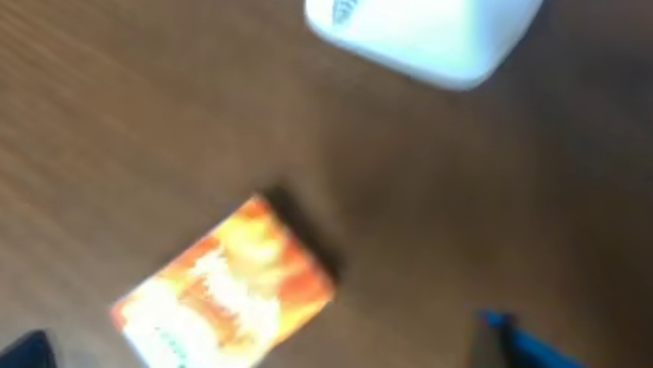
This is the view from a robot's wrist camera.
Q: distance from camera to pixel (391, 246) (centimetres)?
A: approximately 24.2 centimetres
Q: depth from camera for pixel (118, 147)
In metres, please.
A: approximately 0.238 metres
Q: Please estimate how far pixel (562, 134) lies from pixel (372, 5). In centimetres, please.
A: approximately 11.0 centimetres
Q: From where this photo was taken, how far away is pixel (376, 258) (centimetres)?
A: approximately 24.1 centimetres
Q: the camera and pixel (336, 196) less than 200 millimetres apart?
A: nope
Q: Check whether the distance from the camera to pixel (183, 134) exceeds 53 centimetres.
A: nope
